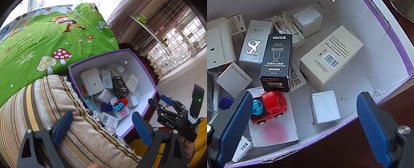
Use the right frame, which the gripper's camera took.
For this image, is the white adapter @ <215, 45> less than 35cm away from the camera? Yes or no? Yes.
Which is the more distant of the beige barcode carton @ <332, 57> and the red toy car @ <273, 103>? beige barcode carton
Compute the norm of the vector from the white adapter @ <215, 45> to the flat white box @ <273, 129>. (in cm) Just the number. 15.6
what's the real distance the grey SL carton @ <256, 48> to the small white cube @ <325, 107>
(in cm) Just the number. 14.4
